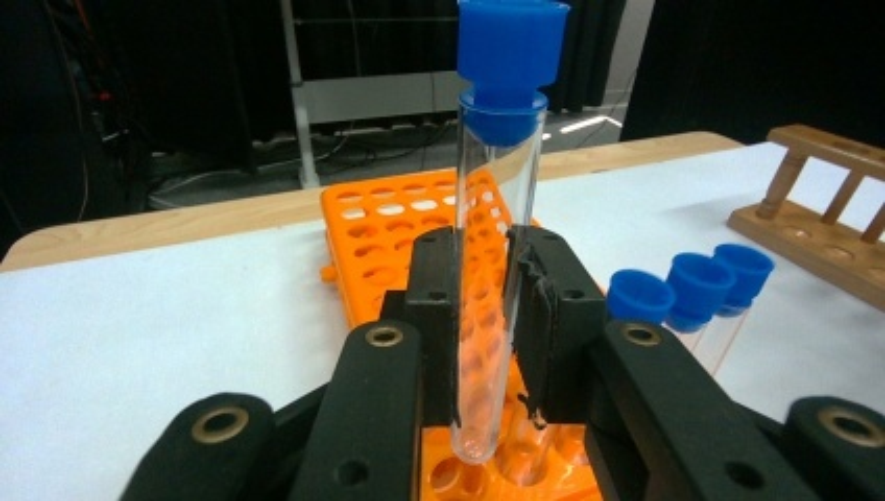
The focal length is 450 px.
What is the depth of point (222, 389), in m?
0.23
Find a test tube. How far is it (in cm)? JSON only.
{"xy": [750, 266], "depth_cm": 13.7}
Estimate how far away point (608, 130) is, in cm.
237.2
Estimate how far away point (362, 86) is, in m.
1.62
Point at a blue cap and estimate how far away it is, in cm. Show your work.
Location: (702, 276)
Edge pixels: (700, 255), (700, 326)
Size in pixels = 326 - 255 = 71 px
Actual size ≈ 2.0 cm
Depth = focal length · actual size / size in pixels = 450 · 2.0 / 71 = 12.7 cm
